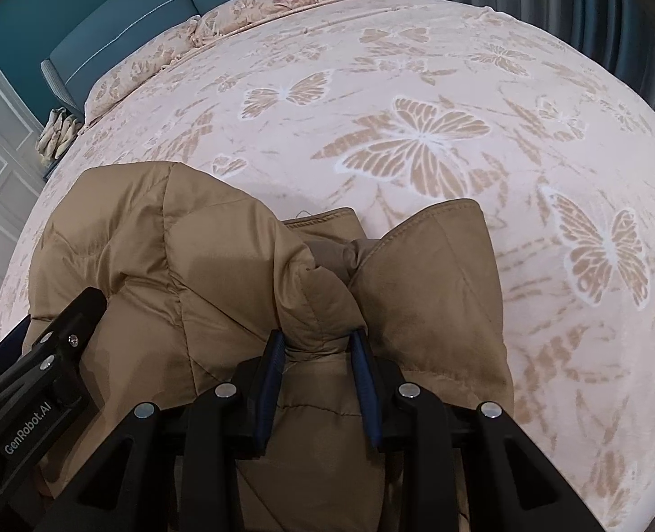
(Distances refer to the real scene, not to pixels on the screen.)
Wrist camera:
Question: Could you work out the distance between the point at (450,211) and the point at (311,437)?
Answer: 4.2in

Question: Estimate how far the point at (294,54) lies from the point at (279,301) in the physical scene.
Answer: 18.7in

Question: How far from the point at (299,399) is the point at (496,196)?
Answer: 6.5in

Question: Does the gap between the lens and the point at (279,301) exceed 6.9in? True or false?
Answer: false

